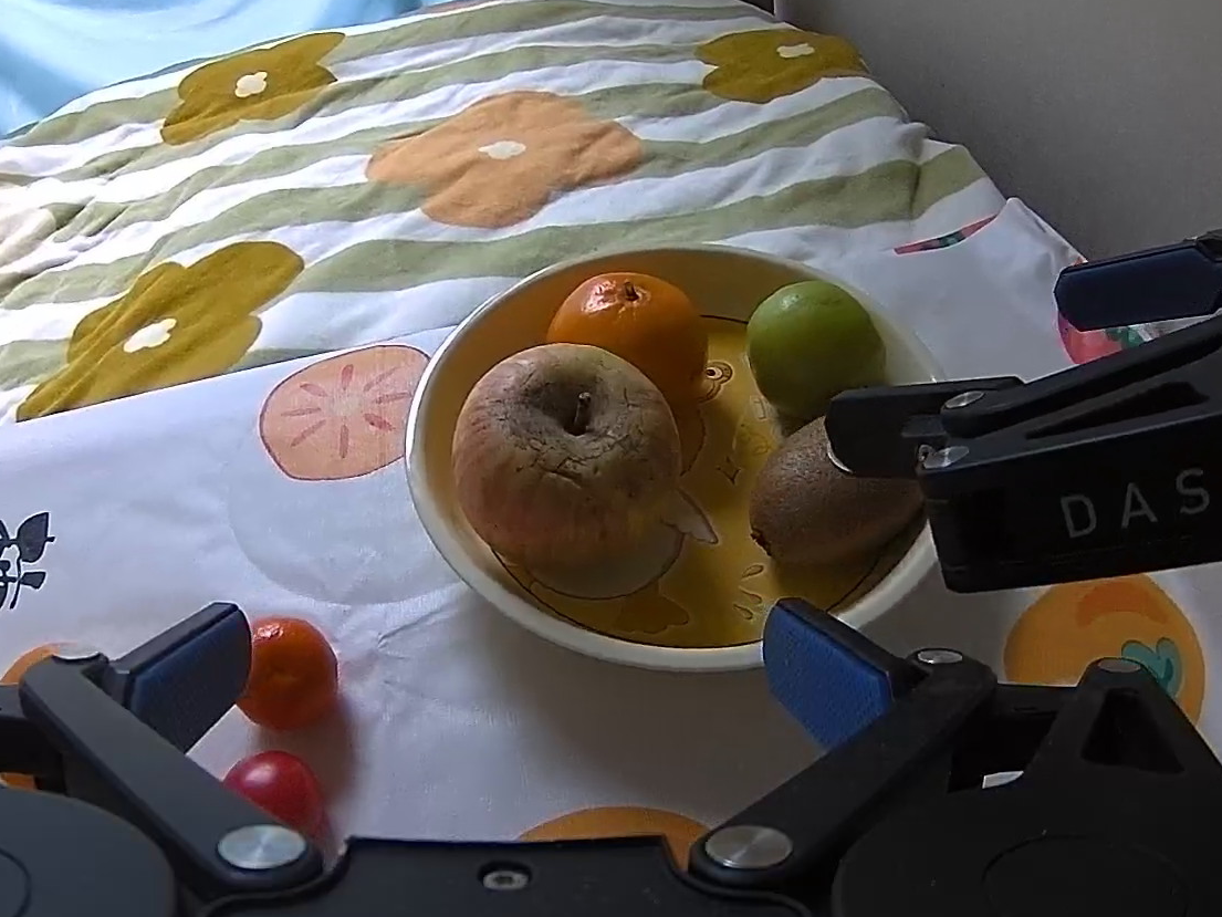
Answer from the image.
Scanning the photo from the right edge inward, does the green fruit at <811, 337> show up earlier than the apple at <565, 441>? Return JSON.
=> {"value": "yes"}
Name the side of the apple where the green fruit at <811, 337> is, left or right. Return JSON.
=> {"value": "right"}
